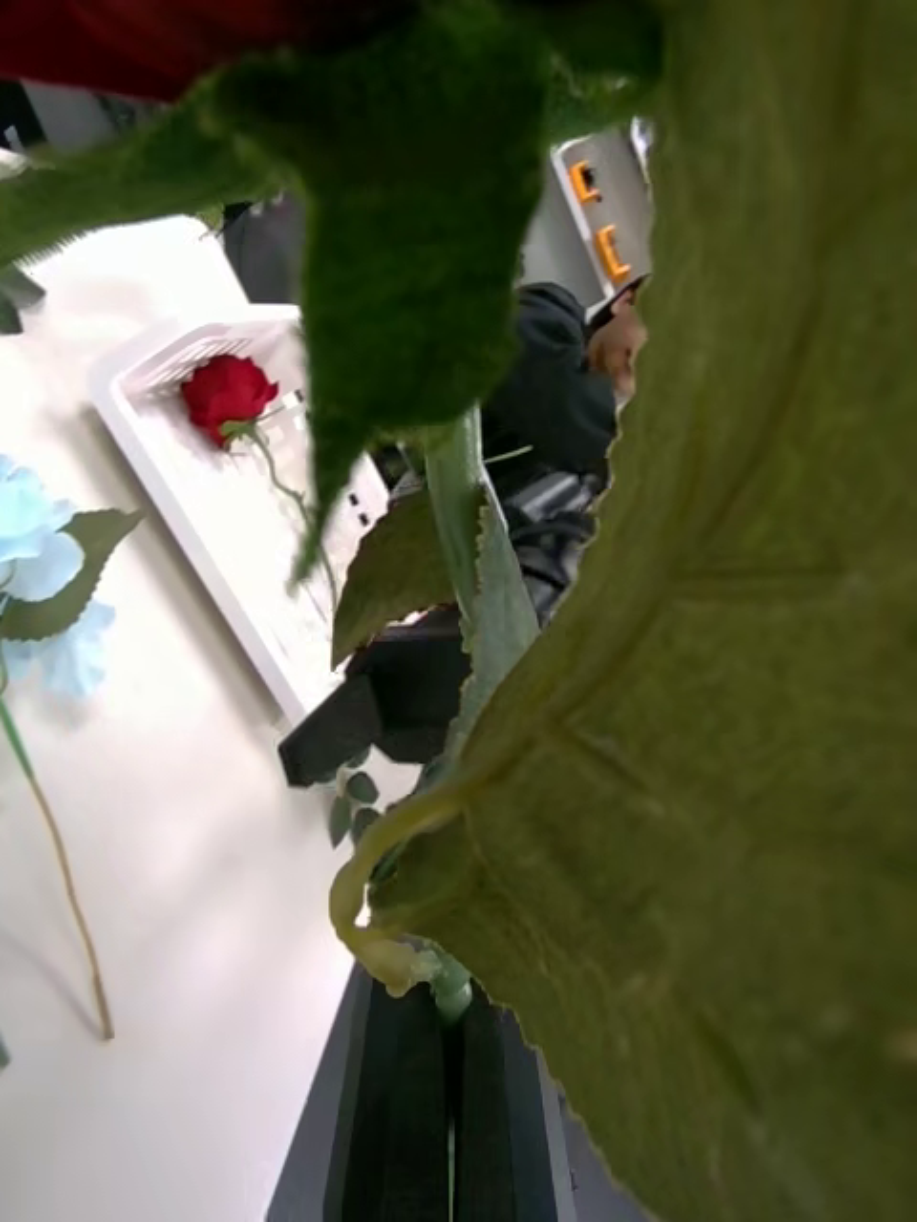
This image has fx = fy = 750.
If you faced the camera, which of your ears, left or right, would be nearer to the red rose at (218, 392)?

Right

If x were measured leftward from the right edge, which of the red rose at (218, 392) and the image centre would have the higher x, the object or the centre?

The object

